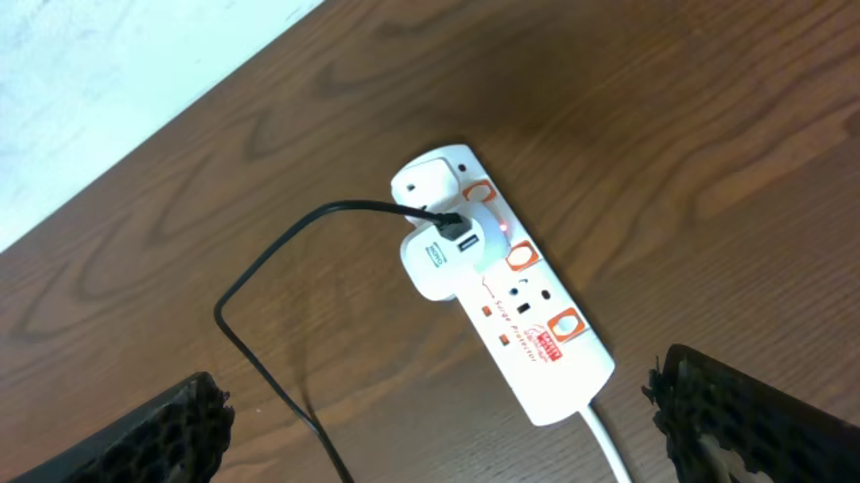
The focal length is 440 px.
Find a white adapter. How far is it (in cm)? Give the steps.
Pixel: (488, 269)
Edge pixels: (407, 166), (576, 411)
Apparent size = √((576 − 407)² + (411 − 166)²) = 298 px
Actual size ≈ 20.7 cm
Distance = focal length × actual size ÷ apparent size = 440 × 20.7 ÷ 298 = 30.6 cm
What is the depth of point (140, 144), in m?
0.46
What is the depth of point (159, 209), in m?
0.43
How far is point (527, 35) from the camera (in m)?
0.36
